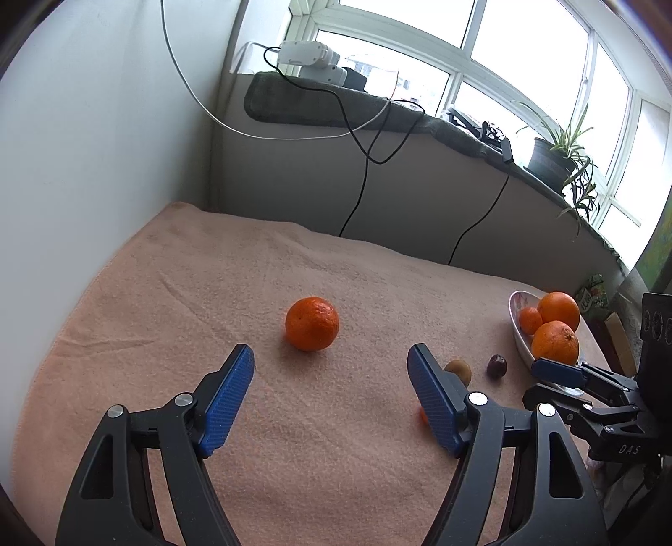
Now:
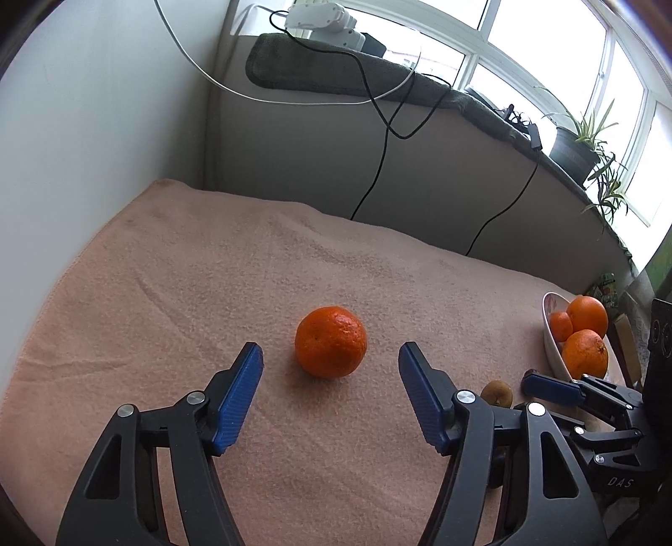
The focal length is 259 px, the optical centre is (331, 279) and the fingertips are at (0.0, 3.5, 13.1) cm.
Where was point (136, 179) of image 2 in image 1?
[155, 200]
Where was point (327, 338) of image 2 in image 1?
[307, 317]
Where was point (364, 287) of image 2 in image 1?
[342, 287]
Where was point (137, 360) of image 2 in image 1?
[162, 338]
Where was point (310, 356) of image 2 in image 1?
[295, 331]
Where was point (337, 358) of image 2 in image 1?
[315, 333]
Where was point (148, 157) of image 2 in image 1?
[164, 183]
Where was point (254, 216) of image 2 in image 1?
[255, 233]
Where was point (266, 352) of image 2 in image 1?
[264, 334]
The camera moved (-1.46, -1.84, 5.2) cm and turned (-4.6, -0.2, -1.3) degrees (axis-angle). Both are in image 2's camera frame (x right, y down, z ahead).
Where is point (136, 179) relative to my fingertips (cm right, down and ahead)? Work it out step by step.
Same point in image 1: (155, 200)
Lens distortion: too large to triangulate
Depth by eye ≈ 19.5 cm
Right of the camera ≈ -19.9 cm
Down from the camera ≈ -10.2 cm
Offset = (right, down, depth) - fingertips = (-19.9, -10.2, 19.5) - (0.0, 3.5, 13.1) = (-19.9, -13.7, 6.4) cm
Between the fingers? no
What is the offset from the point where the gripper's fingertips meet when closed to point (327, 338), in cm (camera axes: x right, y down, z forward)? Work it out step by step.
Same point in image 1: (307, 317)
Lens distortion: small
With the camera's turn undone = (307, 317) rotated by (4.6, 0.2, 1.3) degrees = (307, 295)
Disparity in y = 295 - 338 = -43 px
Pixels from centre = 295 - 279 = 16 px
Depth = (focal length · move down - pixels from centre · move ahead) / disparity = (259 · (-1.84) - 16 · 5.2) / (-43) = (-476.56 - 83.2) / (-43) = -559.76 / (-43) = 13.0 cm
Right of the camera = (x - centre x) · depth / focal length = (327 - 331) · 13.0 / 259 = -0.2 cm
Down from the camera = (y - centre y) · depth / focal length = (338 - 279) · 13.0 / 259 = 3.0 cm
Offset = (right, down, depth) - fingertips = (-0.2, 3.0, 13.0) - (0.0, 3.5, 13.1) = (-0.2, -0.5, -0.1) cm
Between the fingers? yes
